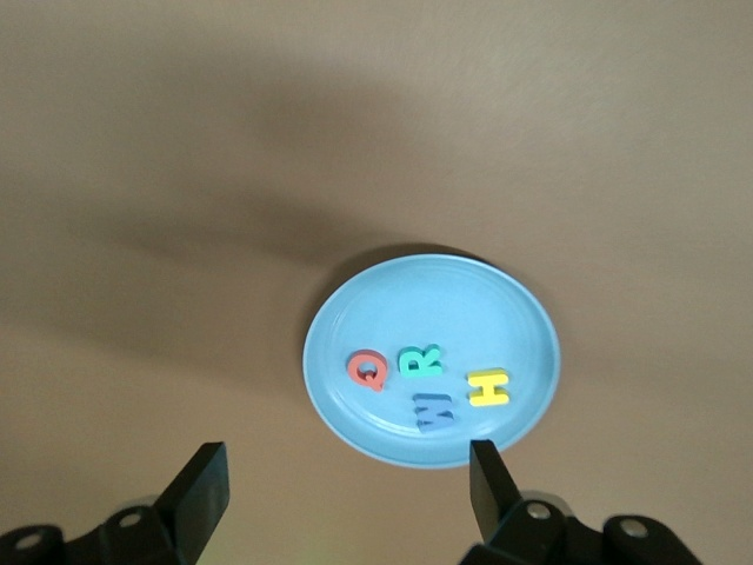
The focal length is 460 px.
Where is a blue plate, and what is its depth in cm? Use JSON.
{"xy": [432, 352], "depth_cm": 36.0}
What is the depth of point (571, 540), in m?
0.10
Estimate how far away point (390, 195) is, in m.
0.32
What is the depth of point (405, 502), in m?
0.45
